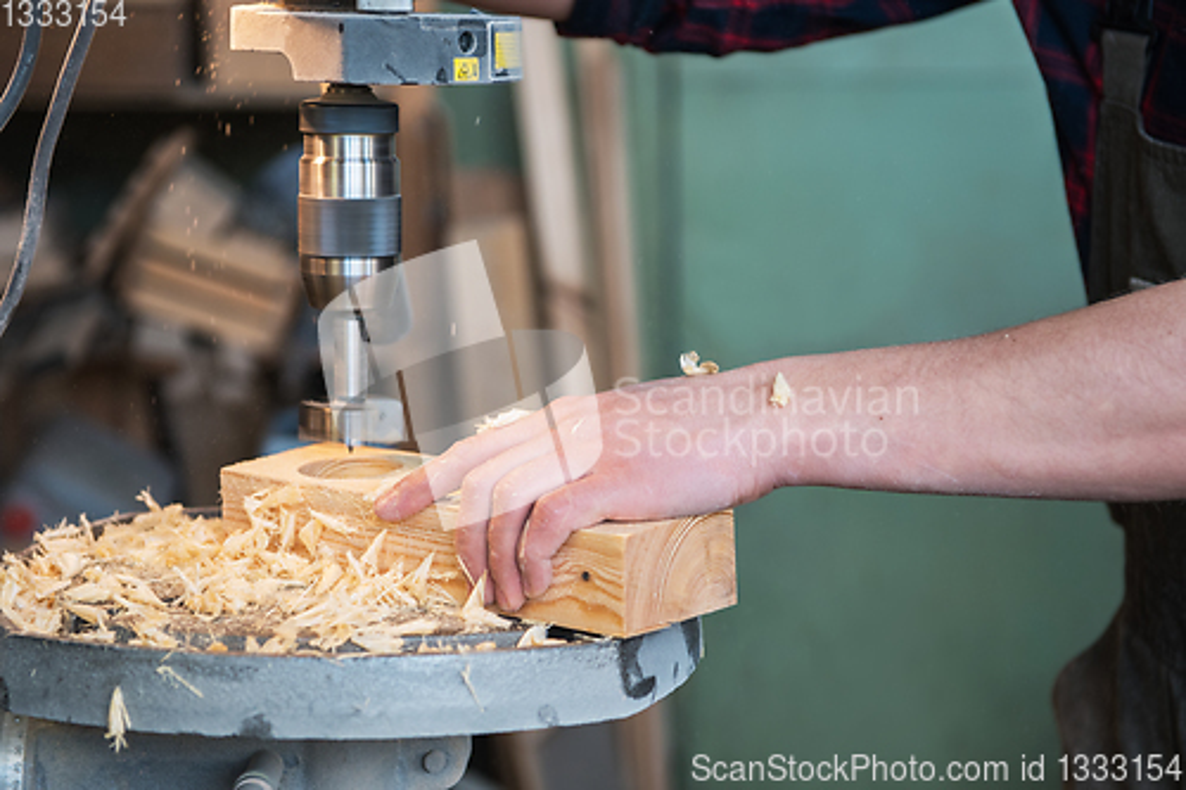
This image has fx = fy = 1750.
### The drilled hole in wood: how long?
53 mm.

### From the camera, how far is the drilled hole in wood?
890 mm.

